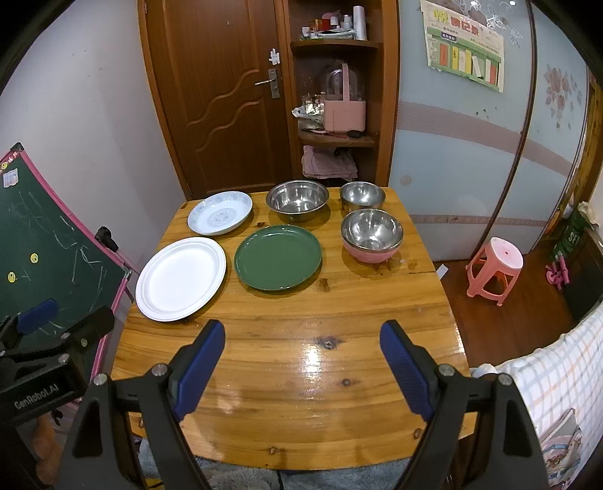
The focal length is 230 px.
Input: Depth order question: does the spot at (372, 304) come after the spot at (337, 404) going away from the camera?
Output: Yes
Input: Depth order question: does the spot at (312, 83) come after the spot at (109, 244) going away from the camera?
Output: Yes
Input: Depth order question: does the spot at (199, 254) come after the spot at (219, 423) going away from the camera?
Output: Yes
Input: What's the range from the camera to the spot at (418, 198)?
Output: 94.5 centimeters
